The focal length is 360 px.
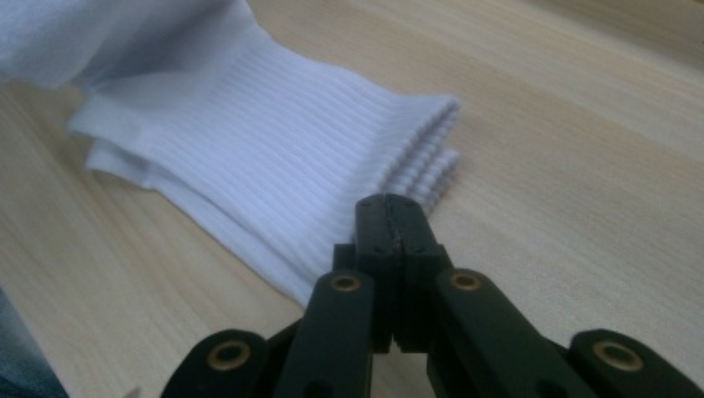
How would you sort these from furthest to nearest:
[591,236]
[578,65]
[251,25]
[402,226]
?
1. [251,25]
2. [578,65]
3. [591,236]
4. [402,226]

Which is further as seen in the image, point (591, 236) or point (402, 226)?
point (591, 236)

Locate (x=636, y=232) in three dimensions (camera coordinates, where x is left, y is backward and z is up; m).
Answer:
(-0.089, -0.111, -0.011)

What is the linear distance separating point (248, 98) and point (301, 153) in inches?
1.69

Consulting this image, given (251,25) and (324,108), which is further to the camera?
(251,25)

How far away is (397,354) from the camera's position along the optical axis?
10.5cm

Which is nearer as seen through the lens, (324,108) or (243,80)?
(324,108)

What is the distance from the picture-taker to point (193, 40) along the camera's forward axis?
15.0cm

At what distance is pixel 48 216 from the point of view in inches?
6.15

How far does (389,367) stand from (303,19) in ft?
0.501

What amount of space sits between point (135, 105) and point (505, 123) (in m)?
0.147

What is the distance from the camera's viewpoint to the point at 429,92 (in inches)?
5.63

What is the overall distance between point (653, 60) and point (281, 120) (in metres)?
0.136

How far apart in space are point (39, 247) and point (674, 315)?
0.230 m

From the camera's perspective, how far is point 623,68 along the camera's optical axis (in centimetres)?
13.1

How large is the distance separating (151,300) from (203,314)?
22mm

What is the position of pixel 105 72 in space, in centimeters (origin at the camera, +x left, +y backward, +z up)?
(9.9, -14.3, 5.1)

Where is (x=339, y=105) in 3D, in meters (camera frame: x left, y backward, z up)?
(0.004, -0.124, 0.032)

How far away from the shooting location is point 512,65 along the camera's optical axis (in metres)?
0.140

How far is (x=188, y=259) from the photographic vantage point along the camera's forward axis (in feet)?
0.448

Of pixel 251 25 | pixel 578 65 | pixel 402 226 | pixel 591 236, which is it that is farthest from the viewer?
pixel 251 25

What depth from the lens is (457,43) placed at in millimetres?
149

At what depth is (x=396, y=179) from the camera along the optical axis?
100 mm
